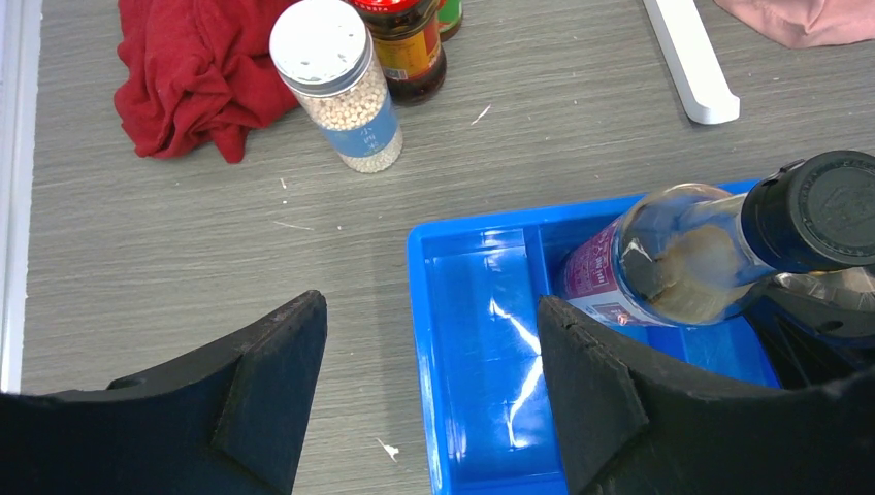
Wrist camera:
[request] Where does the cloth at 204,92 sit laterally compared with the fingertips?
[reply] My estimate is 181 millimetres left.
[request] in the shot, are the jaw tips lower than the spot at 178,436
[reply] No.
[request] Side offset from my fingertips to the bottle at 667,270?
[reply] Something like 99 millimetres right.
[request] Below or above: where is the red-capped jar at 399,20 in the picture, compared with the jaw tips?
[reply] The red-capped jar at 399,20 appears above the jaw tips in the picture.
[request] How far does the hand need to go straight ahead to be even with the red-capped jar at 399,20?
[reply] About 217 millimetres, forward only.
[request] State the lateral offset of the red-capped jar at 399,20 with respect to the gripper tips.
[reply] Probably 22 millimetres left.
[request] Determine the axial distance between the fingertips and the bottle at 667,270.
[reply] The bottle at 667,270 is 31 millimetres ahead.
